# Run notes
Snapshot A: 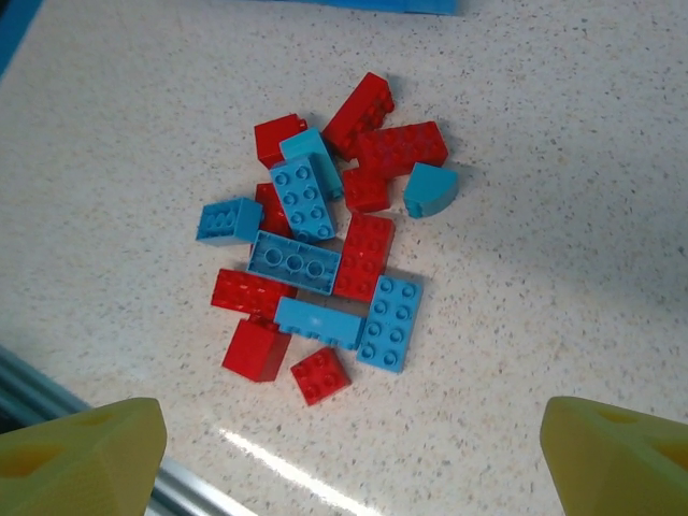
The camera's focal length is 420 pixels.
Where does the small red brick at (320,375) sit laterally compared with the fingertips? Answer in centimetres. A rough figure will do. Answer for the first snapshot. Maybe 2 centimetres left.
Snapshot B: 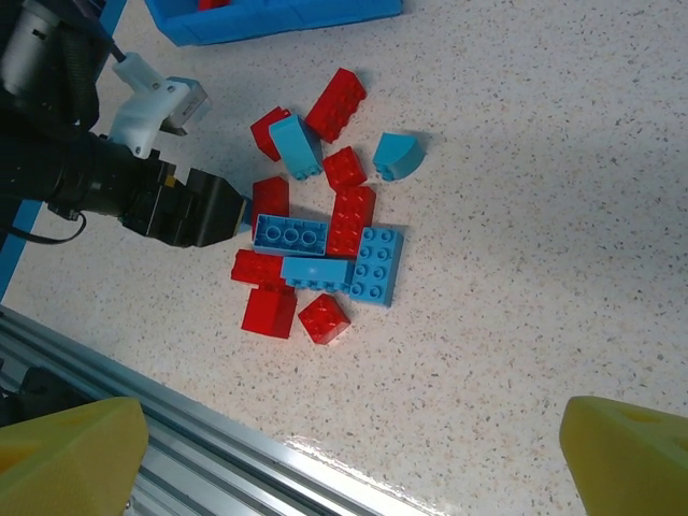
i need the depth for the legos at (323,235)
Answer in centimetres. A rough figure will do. I'd say 38 centimetres.
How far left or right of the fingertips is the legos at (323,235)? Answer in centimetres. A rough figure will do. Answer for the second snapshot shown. Something like 2 centimetres left.
